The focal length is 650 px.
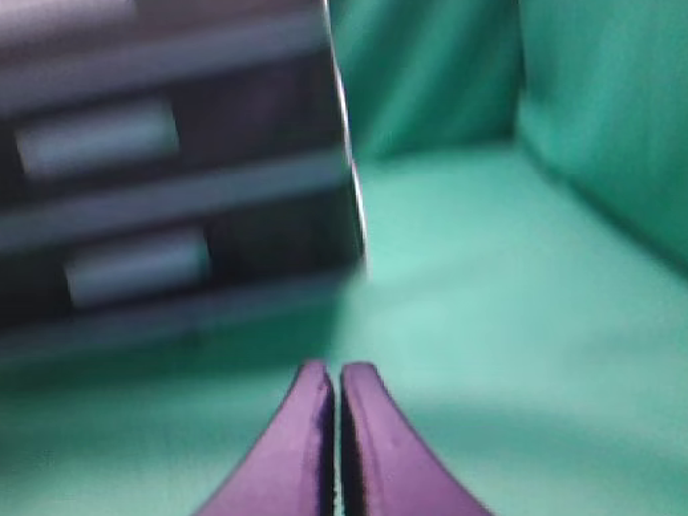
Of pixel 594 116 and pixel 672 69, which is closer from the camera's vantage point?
pixel 672 69

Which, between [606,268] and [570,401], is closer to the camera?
[570,401]

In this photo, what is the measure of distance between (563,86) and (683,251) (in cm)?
20.1

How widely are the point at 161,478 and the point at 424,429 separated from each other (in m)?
0.166

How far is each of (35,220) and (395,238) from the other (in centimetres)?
31.6

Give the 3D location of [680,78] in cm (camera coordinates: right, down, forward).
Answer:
(21.1, -11.2, 40.8)

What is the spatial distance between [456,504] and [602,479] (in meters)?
0.312

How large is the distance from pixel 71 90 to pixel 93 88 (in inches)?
0.61

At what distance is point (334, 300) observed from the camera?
1.824 feet

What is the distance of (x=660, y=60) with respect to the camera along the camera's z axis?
1.393 feet

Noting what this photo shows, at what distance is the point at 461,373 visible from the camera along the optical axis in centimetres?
44.6

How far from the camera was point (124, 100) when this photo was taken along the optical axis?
43.3 cm

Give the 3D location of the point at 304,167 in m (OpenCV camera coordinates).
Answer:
(-0.028, -0.064, 0.455)

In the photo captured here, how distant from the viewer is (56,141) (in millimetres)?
445

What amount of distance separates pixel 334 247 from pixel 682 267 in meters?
0.239

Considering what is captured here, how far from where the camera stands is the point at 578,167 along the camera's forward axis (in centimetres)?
57.3

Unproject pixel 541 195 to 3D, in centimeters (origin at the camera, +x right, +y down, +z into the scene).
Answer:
(19.2, -6.1, 63.7)

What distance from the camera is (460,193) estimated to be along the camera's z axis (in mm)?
682

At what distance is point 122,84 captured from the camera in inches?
16.85

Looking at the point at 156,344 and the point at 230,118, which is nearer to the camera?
the point at 230,118

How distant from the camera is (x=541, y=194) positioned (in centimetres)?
63.9
